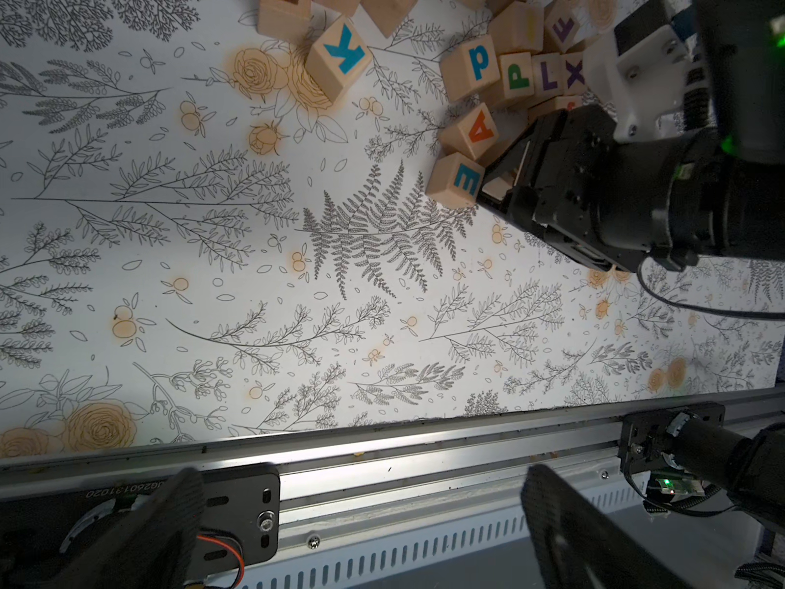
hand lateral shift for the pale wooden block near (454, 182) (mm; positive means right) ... +73
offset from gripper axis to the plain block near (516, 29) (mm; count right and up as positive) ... (+120, +142)
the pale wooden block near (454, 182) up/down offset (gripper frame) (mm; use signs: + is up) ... +44
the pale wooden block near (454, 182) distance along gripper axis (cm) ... 19.7
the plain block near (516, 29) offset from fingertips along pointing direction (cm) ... 24.6
